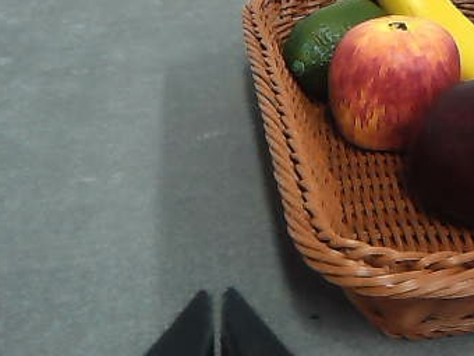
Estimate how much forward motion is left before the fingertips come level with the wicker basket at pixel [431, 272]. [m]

0.076 metres

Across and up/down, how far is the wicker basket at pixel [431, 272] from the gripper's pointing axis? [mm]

right by 69 millimetres / down by 38 millimetres

